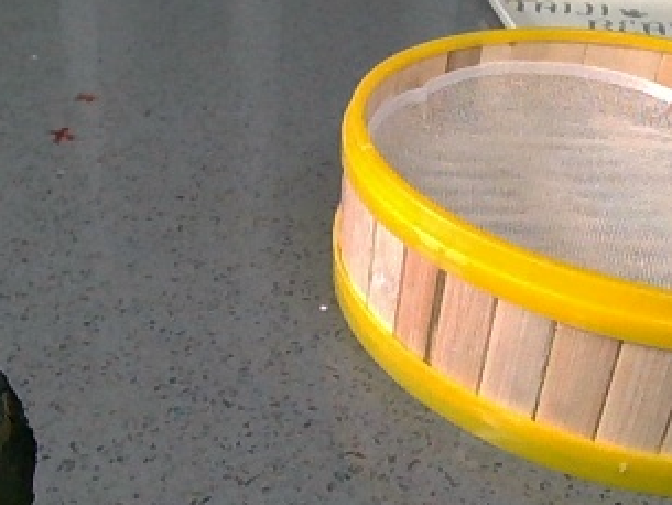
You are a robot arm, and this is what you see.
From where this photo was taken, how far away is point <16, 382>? 0.282 meters or so.
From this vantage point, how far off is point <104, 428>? I'd say 0.267 meters.
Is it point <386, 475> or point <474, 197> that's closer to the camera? Should be point <386, 475>.
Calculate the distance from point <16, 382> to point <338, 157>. Around 0.203 meters.
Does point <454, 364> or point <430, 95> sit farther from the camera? I think point <430, 95>.
